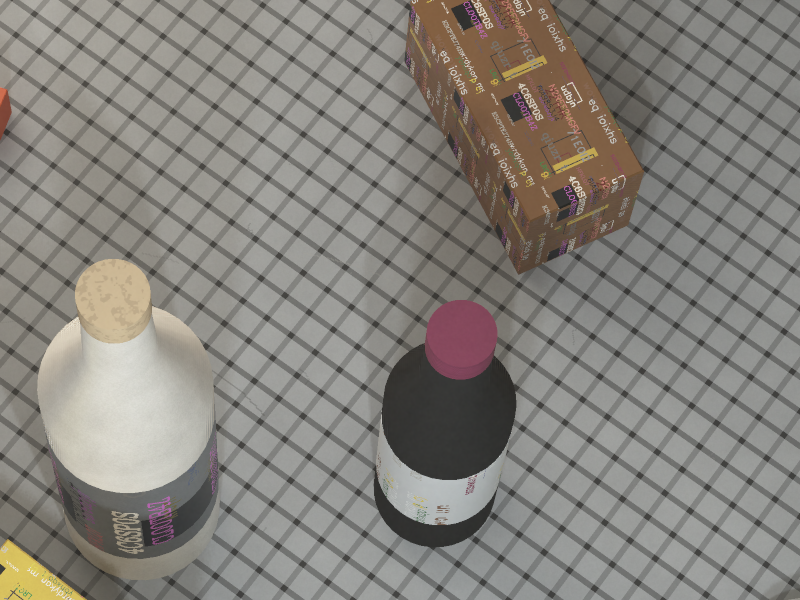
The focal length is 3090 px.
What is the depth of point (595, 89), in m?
1.514
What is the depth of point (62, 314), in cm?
154.1
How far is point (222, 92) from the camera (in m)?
1.586
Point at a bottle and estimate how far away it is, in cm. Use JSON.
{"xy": [131, 428], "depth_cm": 130.3}
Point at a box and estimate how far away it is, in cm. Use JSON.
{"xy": [523, 123], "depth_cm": 150.6}
